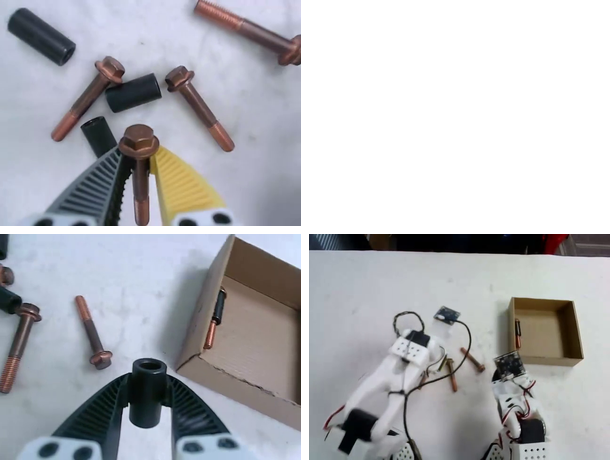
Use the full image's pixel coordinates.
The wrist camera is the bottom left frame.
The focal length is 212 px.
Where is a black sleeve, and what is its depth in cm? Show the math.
Location: (146, 396)
Opposite edges: (147, 358), (147, 428)
Size in pixels = 428 − 358 = 70 px
Actual size ≈ 4.1 cm
Depth = focal length × actual size / size in pixels = 212 × 4.1 / 70 = 12.4 cm
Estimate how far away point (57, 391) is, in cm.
17.4
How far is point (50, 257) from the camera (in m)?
0.225
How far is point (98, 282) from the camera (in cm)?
22.6
